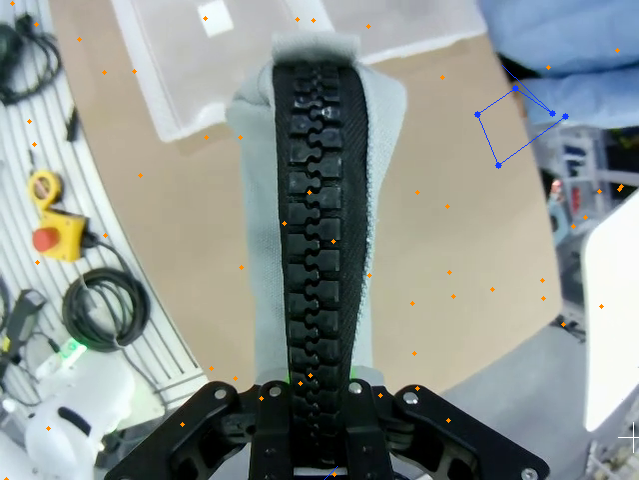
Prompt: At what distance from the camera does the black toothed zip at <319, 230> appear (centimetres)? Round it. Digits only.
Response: 9

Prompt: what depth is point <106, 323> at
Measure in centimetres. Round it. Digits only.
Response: 56

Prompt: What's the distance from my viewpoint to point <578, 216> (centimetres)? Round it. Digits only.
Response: 156

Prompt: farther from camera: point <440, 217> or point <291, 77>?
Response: point <440, 217>

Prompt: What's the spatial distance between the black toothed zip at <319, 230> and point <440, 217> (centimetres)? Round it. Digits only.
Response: 44

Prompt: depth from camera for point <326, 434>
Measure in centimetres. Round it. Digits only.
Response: 9

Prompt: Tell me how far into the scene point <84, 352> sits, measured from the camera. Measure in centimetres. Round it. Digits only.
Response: 52

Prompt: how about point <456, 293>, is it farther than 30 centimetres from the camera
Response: Yes.

